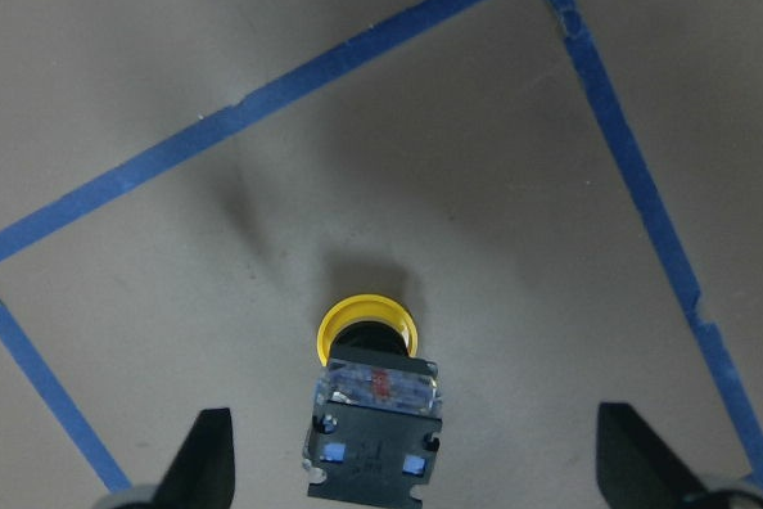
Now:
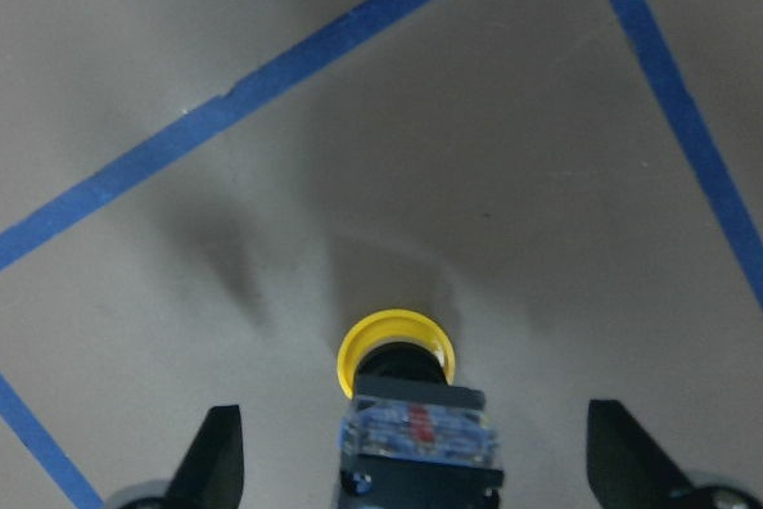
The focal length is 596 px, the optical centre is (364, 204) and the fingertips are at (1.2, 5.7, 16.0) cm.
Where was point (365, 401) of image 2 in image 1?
[337, 363]
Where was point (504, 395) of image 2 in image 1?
[458, 372]
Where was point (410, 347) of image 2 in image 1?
[380, 326]
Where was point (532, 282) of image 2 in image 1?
[487, 277]
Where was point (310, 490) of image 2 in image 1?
[287, 448]
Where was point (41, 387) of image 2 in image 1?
[59, 346]
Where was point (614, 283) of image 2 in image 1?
[557, 282]
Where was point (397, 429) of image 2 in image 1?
[360, 385]
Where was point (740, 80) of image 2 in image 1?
[672, 116]
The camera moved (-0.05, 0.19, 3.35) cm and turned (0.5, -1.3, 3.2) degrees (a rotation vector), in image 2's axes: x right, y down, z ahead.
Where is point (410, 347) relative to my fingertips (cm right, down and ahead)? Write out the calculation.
Match in image 1: (380, 326)
Lens distortion: small
Corrected for the turn = (380, 326) rotated by (-0.5, 1.3, -3.2) degrees = (401, 330)
Disparity in y = 330 - 347 = -17 px
Pixels from centre = 330 - 204 = 126 px
Depth = (focal length * move down - pixels from centre * move ahead) / disparity = (596 * 0.19 - 126 * 3.35) / (-17) = (113.24 - 422.1) / (-17) = -308.86 / (-17) = 18.2 cm
Right of the camera = (x - centre x) * depth / focal length = (410 - 364) * 18.2 / 596 = 1.4 cm
Down from the camera = (y - centre y) * depth / focal length = (347 - 204) * 18.2 / 596 = 4.4 cm
From the fingertips = (right, down, depth) - fingertips = (1.4, 4.4, 18.2) - (1.2, 5.7, 16.0) = (0.2, -1.3, 2.2) cm
Between the fingers? no
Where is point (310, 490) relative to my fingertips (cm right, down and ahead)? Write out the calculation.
Match in image 1: (287, 448)
Lens distortion: small
Corrected for the turn = (287, 448) rotated by (-0.5, 1.3, -3.2) degrees = (314, 457)
Disparity in y = 457 - 490 = -33 px
Pixels from centre = 457 - 204 = 253 px
Depth = (focal length * move down - pixels from centre * move ahead) / disparity = (596 * 0.19 - 253 * 3.35) / (-33) = (113.24 - 847.55) / (-33) = -734.31 / (-33) = 22.3 cm
Right of the camera = (x - centre x) * depth / focal length = (310 - 364) * 22.3 / 596 = -2.0 cm
Down from the camera = (y - centre y) * depth / focal length = (490 - 204) * 22.3 / 596 = 10.7 cm
From the fingertips = (right, down, depth) - fingertips = (-2.0, 10.7, 22.3) - (1.2, 5.7, 16.0) = (-3.2, 5.0, 6.3) cm
Between the fingers? no
